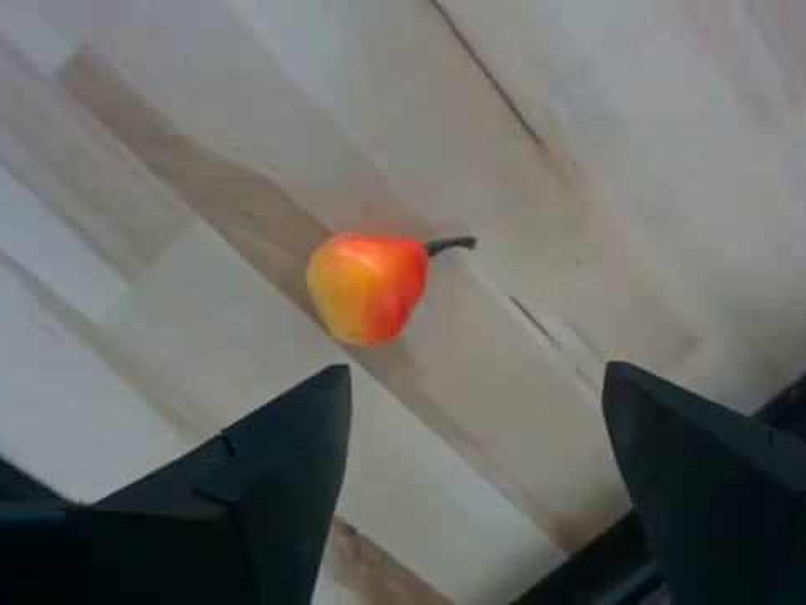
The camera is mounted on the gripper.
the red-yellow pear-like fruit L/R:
left
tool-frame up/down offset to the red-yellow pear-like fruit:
up 0.012 m
